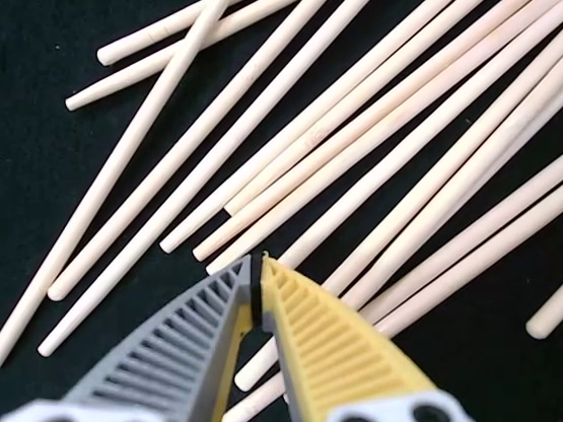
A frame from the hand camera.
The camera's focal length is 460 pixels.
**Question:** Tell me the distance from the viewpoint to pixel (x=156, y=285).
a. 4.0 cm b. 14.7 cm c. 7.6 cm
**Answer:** b. 14.7 cm

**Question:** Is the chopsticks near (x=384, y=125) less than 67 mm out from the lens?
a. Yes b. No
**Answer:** b. No

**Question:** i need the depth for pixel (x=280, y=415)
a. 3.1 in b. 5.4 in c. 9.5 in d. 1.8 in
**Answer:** b. 5.4 in

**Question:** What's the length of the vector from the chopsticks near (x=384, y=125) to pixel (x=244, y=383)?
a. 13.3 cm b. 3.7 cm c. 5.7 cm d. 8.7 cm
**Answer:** d. 8.7 cm

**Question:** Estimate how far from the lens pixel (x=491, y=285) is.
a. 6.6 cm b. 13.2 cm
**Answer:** b. 13.2 cm

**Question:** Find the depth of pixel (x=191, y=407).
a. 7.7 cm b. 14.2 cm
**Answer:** a. 7.7 cm

